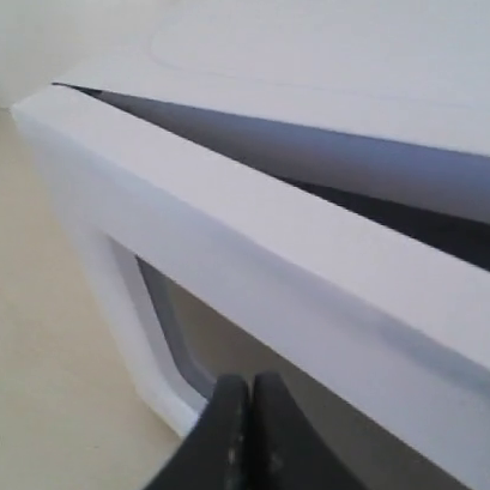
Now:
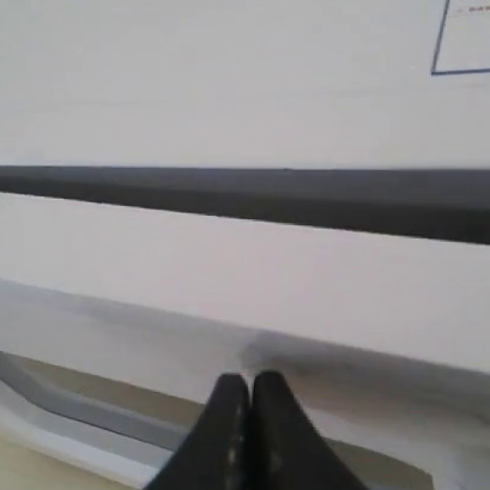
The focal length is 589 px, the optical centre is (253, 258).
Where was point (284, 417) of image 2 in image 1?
on the gripper
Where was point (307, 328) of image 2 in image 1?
out of view
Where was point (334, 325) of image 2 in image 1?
out of view
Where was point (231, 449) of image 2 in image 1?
on the gripper
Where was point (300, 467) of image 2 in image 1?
on the gripper
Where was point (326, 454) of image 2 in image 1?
on the gripper
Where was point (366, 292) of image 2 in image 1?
out of view
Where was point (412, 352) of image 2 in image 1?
out of view
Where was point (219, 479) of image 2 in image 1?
on the gripper
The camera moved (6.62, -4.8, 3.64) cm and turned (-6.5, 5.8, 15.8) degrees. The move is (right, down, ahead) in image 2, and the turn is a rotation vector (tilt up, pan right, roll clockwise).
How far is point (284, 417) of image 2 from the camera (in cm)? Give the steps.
In image 1: it moves with the camera, so can't triangulate
Depth by eye ≈ 9.6 cm
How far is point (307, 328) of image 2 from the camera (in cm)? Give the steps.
In image 1: out of view, so can't triangulate
Depth by eye ≈ 10.5 cm
